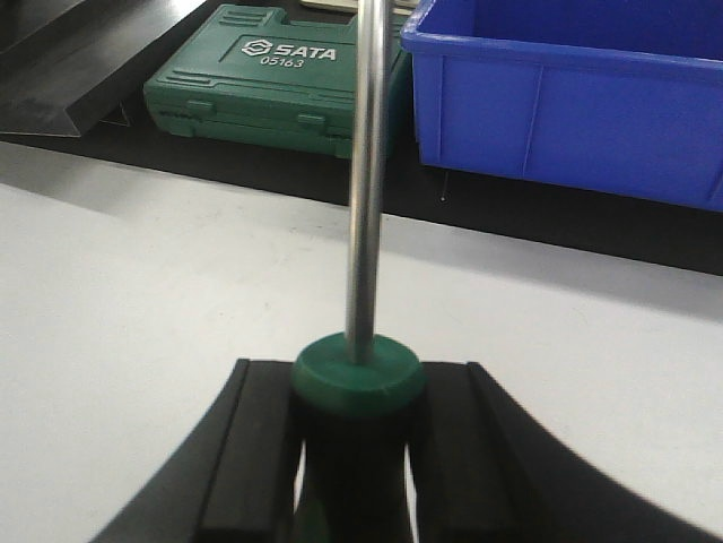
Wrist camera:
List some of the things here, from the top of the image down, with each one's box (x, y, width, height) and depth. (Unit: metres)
- blue plastic bin: [401, 0, 322, 210], 0.547 m
- green tool case: [143, 5, 268, 153], 0.747 m

